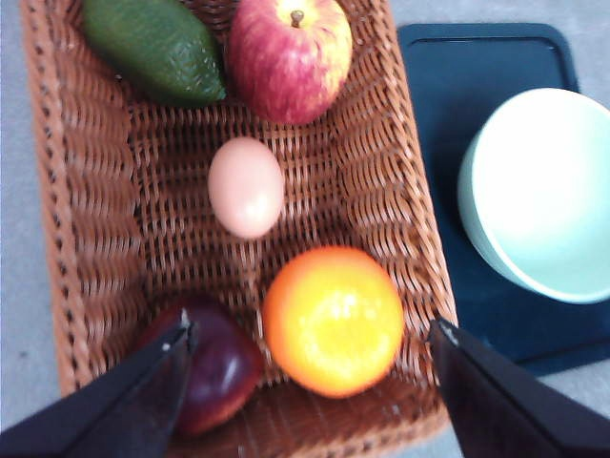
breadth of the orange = 7.4 cm.
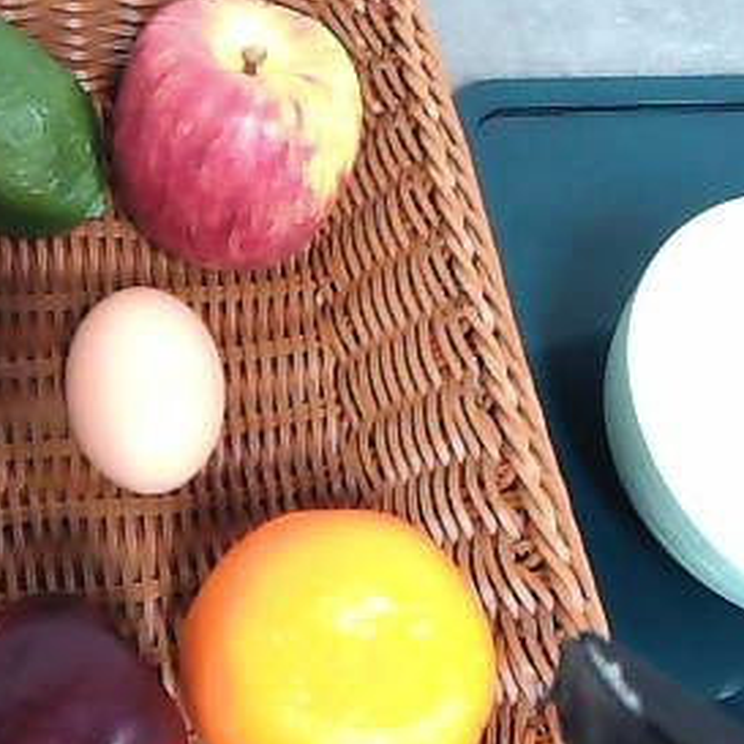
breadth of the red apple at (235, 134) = 6.7 cm.
